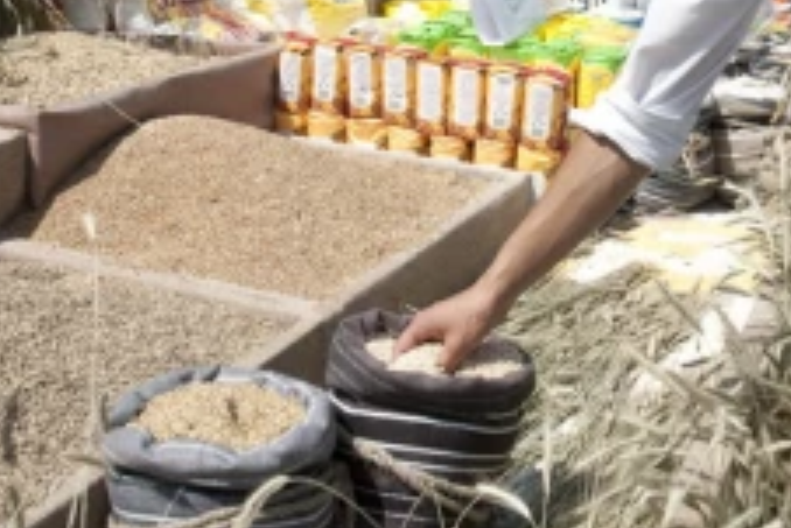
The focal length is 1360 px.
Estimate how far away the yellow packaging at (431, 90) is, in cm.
371.9
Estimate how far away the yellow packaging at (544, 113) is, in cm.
365.2
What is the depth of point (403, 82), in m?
3.754
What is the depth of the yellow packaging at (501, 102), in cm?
368.2
